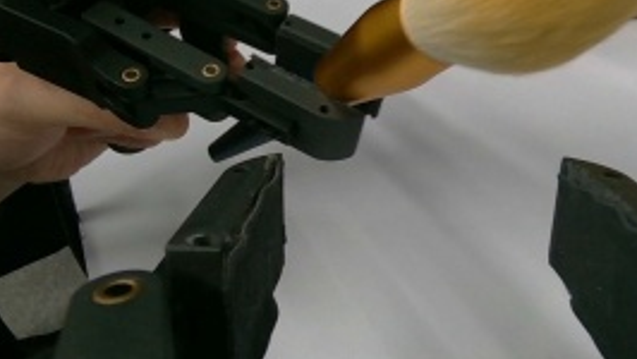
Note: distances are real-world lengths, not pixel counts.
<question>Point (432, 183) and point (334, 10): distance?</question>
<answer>19.3 cm</answer>
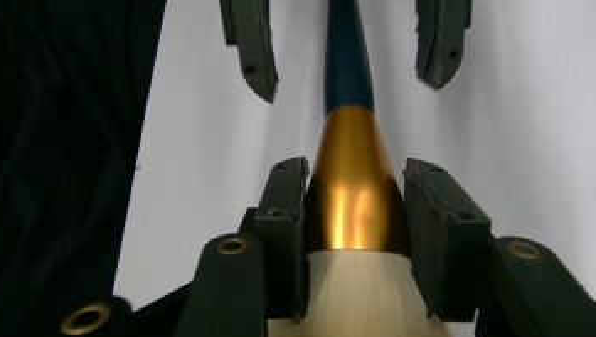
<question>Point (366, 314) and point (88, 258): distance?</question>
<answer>27.5 cm</answer>
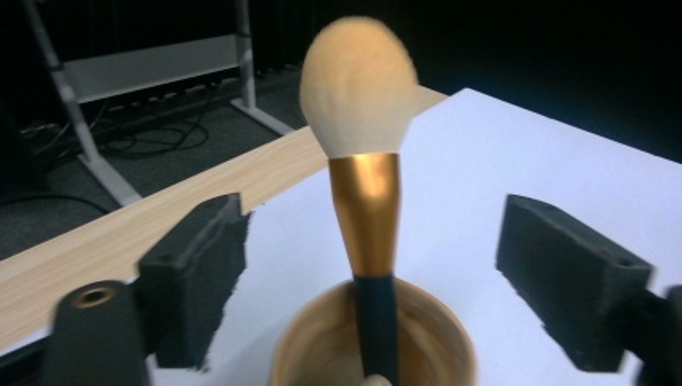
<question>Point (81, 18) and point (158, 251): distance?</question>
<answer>182.5 cm</answer>
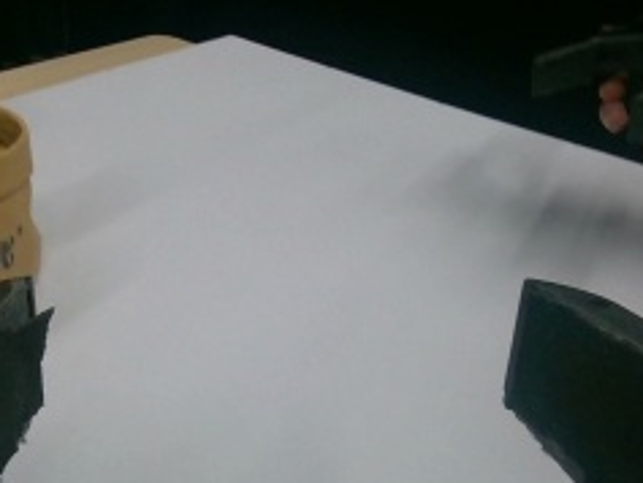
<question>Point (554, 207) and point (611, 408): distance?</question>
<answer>39.6 cm</answer>
